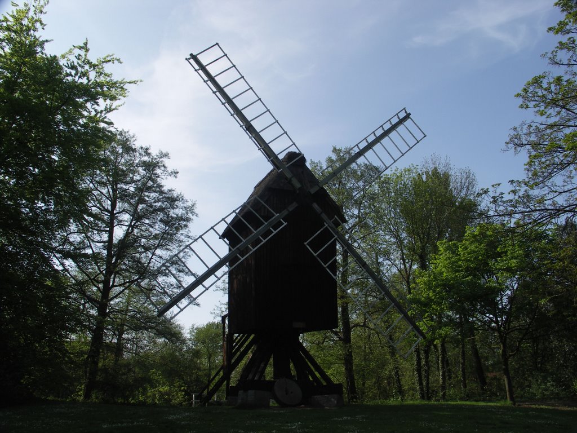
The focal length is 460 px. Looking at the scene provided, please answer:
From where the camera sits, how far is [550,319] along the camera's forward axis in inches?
861

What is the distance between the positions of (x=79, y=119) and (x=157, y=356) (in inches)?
530

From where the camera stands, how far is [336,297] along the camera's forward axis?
16.7 metres

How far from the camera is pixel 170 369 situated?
2391 cm

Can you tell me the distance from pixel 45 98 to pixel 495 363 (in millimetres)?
34626

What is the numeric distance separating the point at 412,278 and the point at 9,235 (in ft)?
76.3

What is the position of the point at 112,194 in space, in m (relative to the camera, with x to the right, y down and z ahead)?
(-8.72, -1.07, 22.58)

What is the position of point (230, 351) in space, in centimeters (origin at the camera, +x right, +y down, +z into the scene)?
(-223, 522, 1764)

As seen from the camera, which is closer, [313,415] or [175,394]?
[313,415]

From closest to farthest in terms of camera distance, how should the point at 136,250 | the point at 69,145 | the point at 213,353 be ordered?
1. the point at 69,145
2. the point at 136,250
3. the point at 213,353

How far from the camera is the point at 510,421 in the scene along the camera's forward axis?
12.3 meters

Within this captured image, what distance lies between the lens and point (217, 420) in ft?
38.8

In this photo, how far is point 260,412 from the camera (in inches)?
520

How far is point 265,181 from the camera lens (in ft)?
56.1

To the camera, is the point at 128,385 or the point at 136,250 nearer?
the point at 128,385

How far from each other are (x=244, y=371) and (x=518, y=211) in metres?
10.3

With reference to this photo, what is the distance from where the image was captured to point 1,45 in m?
15.1

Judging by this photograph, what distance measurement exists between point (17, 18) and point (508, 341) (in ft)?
97.9

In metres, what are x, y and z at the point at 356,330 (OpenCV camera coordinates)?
(4.75, 7.99, 31.94)

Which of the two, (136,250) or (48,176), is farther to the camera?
(136,250)

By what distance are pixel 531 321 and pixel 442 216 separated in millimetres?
10448

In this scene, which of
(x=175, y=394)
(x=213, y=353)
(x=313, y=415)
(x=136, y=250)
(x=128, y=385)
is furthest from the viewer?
(x=213, y=353)

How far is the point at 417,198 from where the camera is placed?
29359mm
